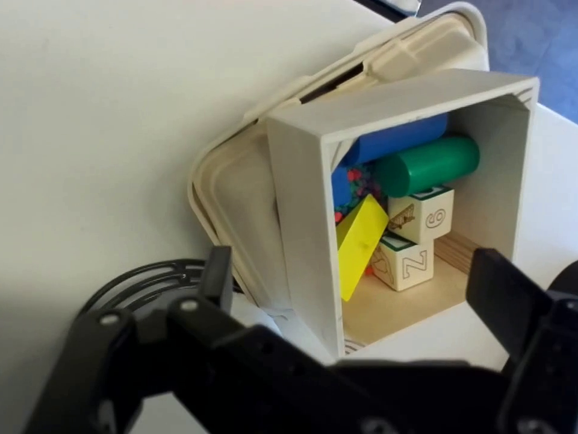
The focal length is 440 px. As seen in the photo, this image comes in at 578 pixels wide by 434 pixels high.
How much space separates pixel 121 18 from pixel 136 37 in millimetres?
12

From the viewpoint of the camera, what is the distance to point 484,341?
567mm

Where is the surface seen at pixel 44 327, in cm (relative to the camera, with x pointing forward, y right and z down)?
(29.8, -17.0, 7.6)

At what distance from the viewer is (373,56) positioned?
0.974 ft

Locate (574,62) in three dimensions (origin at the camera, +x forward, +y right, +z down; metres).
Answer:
(1.528, 0.947, -0.515)

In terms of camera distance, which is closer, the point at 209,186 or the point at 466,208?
the point at 209,186

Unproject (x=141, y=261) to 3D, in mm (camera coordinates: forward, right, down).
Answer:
(315, -107, 33)

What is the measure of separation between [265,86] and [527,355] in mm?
254

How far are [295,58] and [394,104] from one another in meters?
0.11

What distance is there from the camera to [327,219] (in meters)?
0.21

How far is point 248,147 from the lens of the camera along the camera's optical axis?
0.26 m

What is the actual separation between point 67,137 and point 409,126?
0.20m

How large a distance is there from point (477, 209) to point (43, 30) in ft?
0.92

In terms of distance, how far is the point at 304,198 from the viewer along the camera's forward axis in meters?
0.22

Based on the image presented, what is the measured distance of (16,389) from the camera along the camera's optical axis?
0.31m

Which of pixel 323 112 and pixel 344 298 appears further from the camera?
pixel 344 298

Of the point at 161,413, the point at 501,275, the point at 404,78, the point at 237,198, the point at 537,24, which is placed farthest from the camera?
the point at 537,24

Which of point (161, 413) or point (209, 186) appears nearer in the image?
point (209, 186)

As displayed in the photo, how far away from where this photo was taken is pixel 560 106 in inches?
61.92

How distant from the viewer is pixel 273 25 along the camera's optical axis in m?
0.29

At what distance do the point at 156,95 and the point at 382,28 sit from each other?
175mm

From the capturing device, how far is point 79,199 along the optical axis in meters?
0.28

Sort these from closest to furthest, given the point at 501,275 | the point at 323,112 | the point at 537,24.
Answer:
the point at 501,275
the point at 323,112
the point at 537,24
